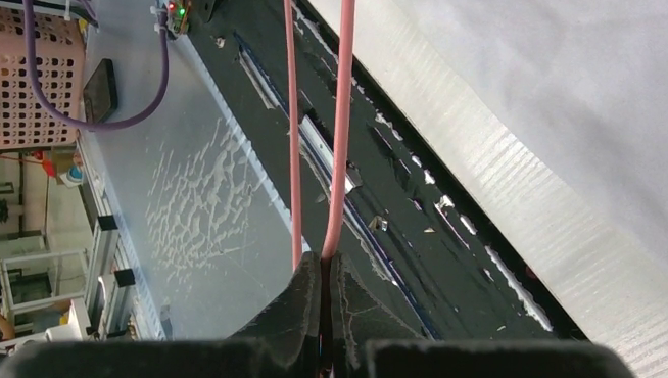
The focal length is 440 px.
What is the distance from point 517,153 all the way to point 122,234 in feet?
2.14

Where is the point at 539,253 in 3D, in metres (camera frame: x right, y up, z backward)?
(0.093, -0.029, -0.199)

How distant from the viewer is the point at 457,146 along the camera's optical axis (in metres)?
0.23

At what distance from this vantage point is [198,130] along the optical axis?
0.45m

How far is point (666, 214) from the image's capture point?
0.16 m

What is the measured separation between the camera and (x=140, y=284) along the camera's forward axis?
64.1cm

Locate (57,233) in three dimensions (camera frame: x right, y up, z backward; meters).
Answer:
(-3.149, -0.507, -4.956)

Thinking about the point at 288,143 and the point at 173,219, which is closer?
the point at 288,143

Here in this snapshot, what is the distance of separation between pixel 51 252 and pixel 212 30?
5441 millimetres

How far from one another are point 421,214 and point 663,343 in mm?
122

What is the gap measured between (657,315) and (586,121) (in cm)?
7.9

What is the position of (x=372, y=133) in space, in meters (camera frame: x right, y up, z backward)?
(0.023, 0.034, -0.274)

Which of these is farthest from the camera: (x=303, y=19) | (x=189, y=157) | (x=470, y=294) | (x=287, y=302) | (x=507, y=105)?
(x=189, y=157)

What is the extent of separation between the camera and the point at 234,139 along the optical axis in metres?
0.40

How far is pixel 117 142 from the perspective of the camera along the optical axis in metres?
0.67

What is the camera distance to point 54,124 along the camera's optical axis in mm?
822

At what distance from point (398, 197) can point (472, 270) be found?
60 mm

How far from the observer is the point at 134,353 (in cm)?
3.3

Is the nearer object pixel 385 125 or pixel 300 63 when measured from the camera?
pixel 385 125

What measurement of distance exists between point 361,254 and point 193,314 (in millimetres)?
301

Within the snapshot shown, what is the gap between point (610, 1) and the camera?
16.9 centimetres

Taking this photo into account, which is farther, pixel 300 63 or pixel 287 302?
pixel 300 63

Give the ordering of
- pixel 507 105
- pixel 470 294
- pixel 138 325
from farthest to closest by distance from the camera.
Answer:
pixel 138 325 → pixel 470 294 → pixel 507 105
